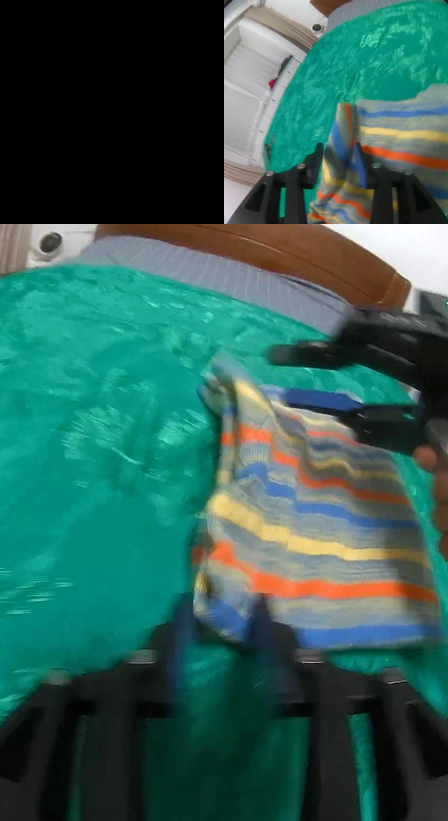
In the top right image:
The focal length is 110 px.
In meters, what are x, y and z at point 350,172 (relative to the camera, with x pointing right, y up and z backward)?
(0.019, -0.076, -0.117)

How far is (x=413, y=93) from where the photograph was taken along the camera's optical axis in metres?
0.119

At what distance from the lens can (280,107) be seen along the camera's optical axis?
0.634 metres

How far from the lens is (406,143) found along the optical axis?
0.092 metres

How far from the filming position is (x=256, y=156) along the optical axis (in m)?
1.676

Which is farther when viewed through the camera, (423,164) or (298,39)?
(298,39)

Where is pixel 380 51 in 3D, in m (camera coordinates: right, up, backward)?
(0.101, 0.143, -0.201)

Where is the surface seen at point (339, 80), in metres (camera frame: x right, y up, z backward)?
(0.009, 0.078, -0.257)

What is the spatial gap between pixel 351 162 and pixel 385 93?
0.114m

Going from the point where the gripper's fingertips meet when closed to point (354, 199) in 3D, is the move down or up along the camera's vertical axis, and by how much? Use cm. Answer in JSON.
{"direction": "down", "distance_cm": 6.2}

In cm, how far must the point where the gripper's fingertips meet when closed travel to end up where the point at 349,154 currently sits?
1.8

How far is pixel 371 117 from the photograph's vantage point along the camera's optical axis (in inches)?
5.51

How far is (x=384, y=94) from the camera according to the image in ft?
0.505

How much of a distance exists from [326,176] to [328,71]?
11.94 inches

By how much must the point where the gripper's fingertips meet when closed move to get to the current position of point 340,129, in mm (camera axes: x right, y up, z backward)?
(3, 22, -3)

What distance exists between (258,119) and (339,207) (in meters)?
2.582

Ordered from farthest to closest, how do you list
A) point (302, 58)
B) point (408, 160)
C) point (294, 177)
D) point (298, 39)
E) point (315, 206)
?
point (302, 58) → point (298, 39) → point (315, 206) → point (408, 160) → point (294, 177)

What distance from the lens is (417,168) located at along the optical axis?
0.233ft

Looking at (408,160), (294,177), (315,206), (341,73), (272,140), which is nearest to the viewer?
(294,177)

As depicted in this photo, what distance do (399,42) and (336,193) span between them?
12.21 inches

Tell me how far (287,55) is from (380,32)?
209.3 cm

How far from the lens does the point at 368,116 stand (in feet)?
0.473

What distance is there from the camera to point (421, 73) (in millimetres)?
116

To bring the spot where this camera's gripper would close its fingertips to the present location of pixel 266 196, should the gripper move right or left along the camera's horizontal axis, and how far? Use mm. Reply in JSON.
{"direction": "left", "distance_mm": 48}

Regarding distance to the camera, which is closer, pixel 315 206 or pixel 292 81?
pixel 315 206

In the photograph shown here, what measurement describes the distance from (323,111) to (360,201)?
199 mm

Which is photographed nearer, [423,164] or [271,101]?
[423,164]
